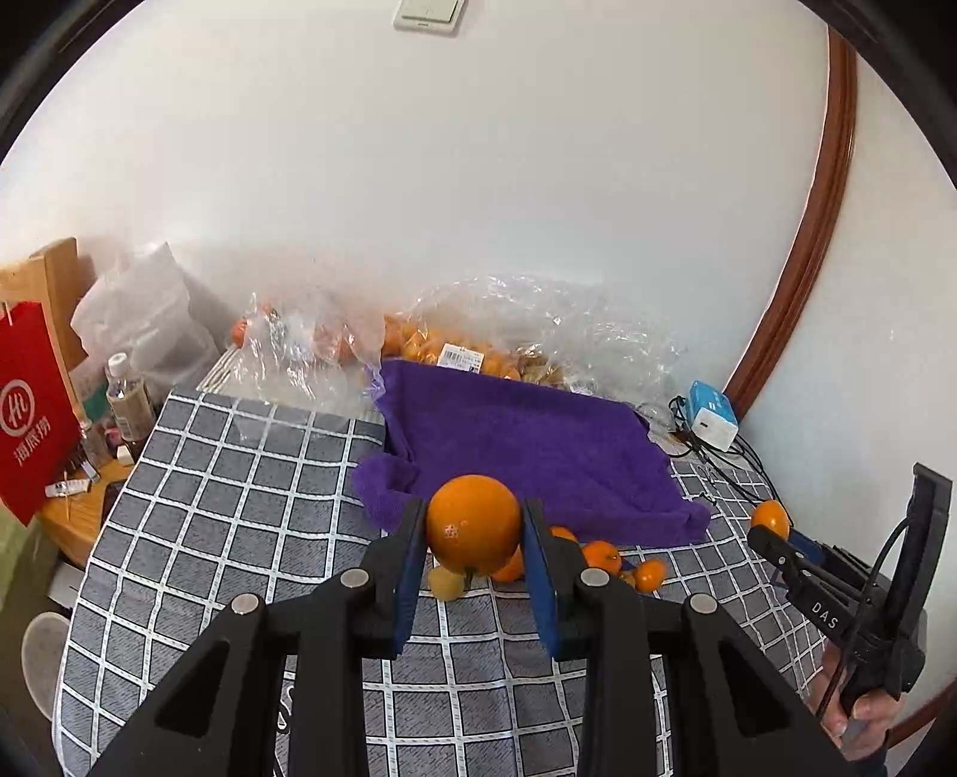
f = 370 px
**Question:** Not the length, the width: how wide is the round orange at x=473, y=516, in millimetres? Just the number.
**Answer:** 27

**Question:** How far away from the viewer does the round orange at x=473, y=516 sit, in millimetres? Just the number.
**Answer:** 100

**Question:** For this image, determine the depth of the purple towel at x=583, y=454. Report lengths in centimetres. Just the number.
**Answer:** 42.8

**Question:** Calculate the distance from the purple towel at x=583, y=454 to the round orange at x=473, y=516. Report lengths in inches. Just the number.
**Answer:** 14.0

